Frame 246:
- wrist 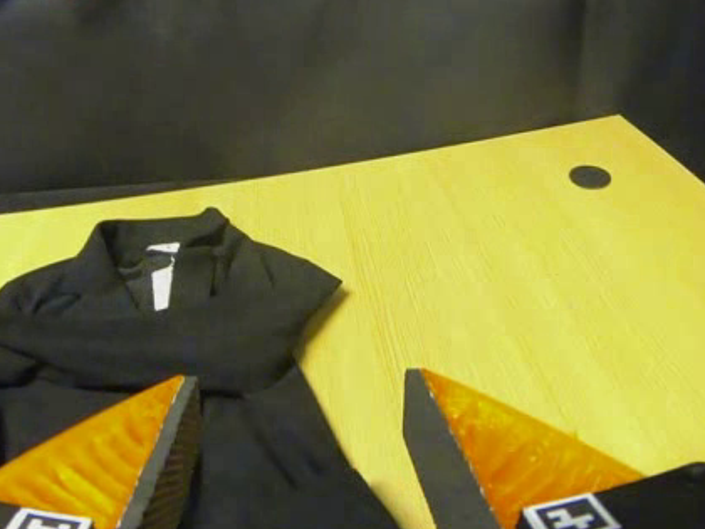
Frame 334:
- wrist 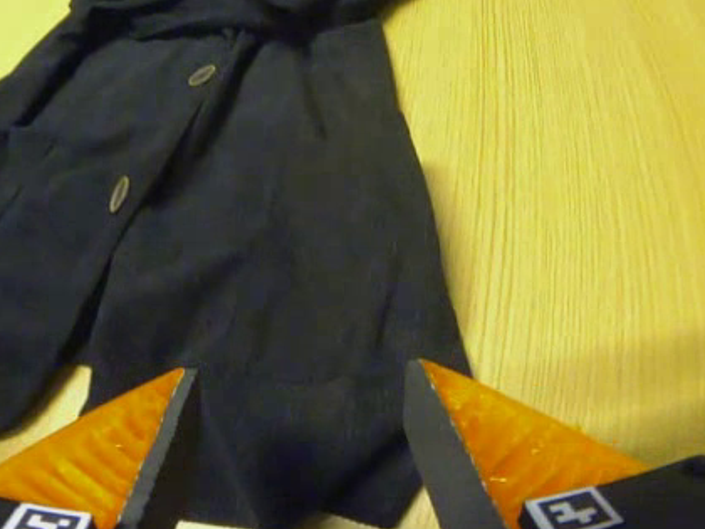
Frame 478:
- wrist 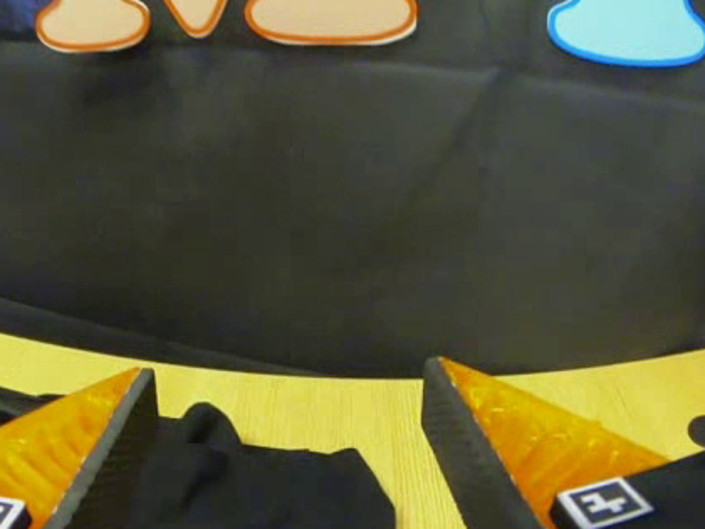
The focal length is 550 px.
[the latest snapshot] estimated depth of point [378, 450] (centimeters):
41.8
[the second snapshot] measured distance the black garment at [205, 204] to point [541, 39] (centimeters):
24.0
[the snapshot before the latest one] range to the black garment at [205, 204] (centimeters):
25.9
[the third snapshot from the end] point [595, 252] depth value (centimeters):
50.4
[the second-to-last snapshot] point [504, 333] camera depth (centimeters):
21.5
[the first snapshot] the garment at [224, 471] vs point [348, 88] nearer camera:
garment at [224, 471]
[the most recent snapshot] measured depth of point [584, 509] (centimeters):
7.9
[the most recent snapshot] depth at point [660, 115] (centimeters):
42.2
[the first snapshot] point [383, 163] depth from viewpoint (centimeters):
70.1
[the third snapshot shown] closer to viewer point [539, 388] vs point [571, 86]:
point [571, 86]
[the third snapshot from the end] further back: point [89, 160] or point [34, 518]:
point [89, 160]
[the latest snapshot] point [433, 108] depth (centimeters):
43.6
